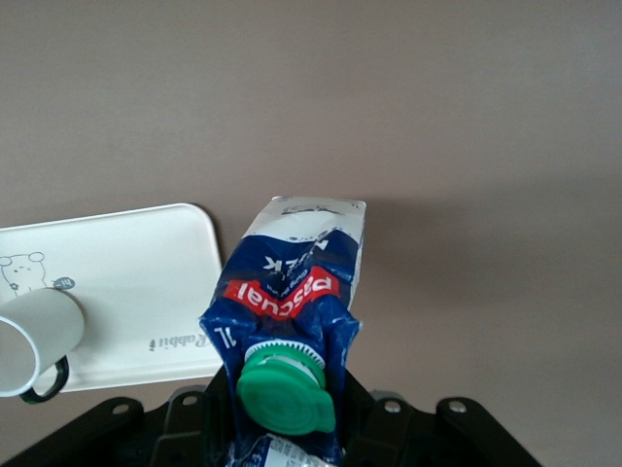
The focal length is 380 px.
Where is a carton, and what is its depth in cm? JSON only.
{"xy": [293, 283], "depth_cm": 14.8}
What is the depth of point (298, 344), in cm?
11.7
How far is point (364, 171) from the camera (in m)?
0.422
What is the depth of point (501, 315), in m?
0.455
